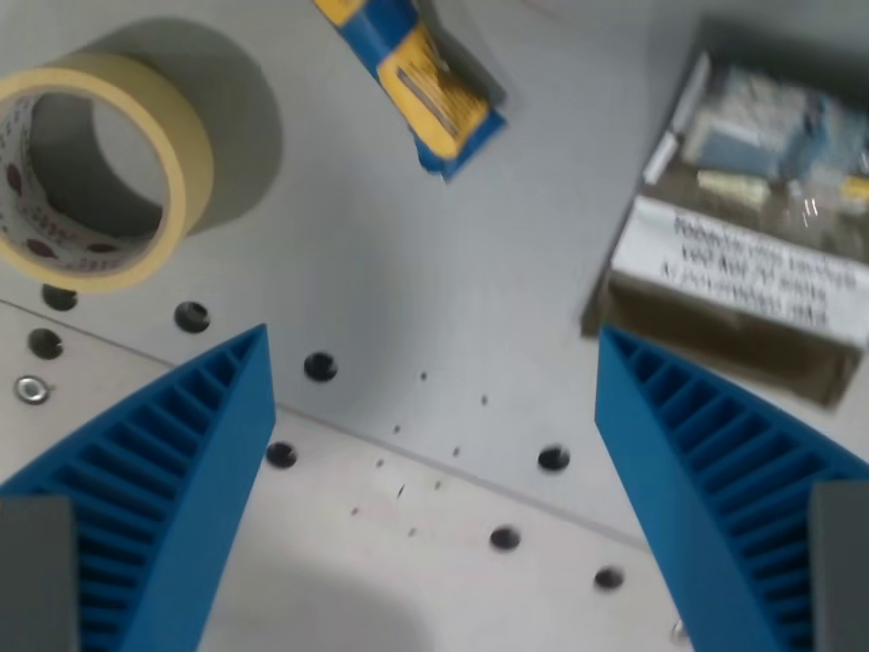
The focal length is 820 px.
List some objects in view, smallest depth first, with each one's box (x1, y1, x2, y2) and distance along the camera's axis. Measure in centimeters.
- blue and yellow packet: [314, 0, 505, 181]; 35.3 cm
- masking tape roll: [0, 53, 213, 292]; 37.2 cm
- metal washer: [14, 375, 50, 405]; 44.3 cm

